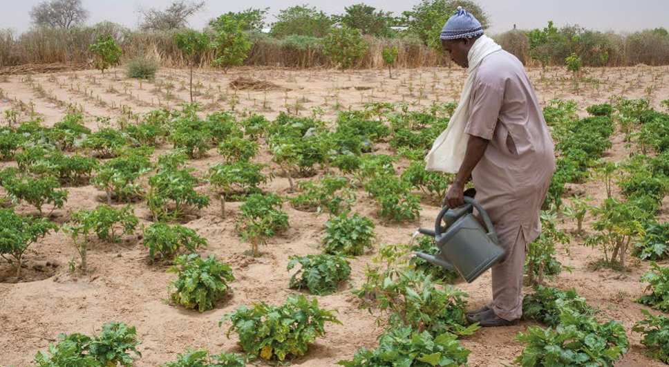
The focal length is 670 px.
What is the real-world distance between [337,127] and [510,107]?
21.5 ft

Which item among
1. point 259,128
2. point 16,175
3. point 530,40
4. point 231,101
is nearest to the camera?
point 16,175

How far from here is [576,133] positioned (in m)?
10.4

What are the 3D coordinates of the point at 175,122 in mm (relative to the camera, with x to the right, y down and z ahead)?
(-2518, -965, 10703)

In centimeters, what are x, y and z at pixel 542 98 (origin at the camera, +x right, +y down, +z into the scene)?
(474, -193, 1534)

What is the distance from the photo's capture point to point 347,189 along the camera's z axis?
300 inches

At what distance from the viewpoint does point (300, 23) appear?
37.0m

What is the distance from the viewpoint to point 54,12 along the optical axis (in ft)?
136

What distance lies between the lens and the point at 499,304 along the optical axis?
423 centimetres

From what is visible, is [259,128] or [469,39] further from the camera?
[259,128]

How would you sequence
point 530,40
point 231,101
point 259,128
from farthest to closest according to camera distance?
point 530,40, point 231,101, point 259,128

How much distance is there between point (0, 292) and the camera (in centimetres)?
520

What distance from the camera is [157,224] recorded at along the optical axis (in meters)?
5.82

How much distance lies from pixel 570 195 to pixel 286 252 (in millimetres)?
3800

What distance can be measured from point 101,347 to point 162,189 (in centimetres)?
331

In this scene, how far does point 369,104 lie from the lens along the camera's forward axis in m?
11.8

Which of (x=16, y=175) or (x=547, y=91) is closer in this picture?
(x=16, y=175)

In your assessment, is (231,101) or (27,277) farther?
(231,101)

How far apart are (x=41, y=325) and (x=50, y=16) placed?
135 ft

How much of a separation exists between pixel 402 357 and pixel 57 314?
2.83 meters

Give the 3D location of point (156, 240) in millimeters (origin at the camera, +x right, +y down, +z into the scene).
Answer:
(-1492, 481, 5652)

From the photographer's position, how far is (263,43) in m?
24.5

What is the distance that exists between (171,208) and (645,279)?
4824 mm
